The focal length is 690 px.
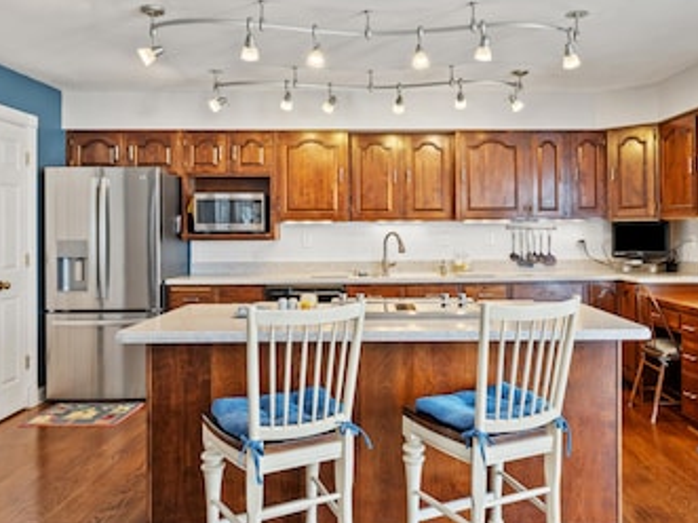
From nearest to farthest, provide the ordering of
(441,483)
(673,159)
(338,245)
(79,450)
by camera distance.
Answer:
(441,483)
(79,450)
(673,159)
(338,245)

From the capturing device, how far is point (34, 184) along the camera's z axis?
5324mm

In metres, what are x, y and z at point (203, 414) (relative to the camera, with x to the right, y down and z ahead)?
(-0.59, 0.63, 2.92)

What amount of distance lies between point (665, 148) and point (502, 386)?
353cm

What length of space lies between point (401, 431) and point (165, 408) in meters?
0.99

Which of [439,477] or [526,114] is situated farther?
[526,114]

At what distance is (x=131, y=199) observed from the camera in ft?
17.6

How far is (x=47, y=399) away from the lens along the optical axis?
5.41 metres

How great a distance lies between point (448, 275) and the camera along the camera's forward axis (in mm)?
5682

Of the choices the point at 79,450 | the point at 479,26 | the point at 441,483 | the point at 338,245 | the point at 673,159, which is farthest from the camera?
the point at 338,245

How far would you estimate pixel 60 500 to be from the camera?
348cm

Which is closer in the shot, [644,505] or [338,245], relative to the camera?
[644,505]

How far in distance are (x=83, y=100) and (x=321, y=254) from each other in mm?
2333

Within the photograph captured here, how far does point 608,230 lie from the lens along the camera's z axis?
6079 mm

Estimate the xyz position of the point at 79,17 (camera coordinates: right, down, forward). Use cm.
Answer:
(-143, -131, 378)

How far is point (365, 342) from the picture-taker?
113 inches

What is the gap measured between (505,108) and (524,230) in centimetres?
110

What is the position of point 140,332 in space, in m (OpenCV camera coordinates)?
(-0.81, 0.27, 2.80)

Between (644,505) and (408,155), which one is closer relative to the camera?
(644,505)

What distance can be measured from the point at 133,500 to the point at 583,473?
2101 mm

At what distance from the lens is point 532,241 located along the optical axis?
20.0 feet

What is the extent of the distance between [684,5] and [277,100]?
10.9 ft

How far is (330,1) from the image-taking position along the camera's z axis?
3434mm
